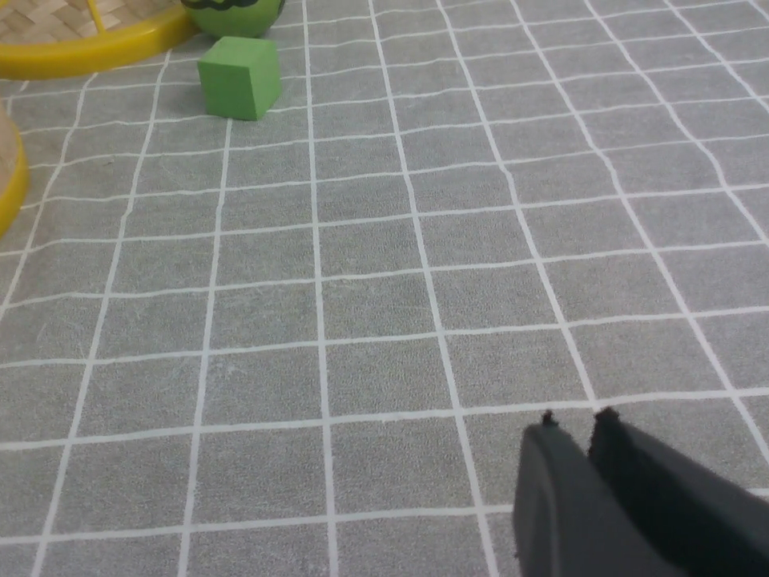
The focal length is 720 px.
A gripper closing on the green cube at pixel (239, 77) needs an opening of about 49 millimeters.
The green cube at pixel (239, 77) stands 35 millimeters high.
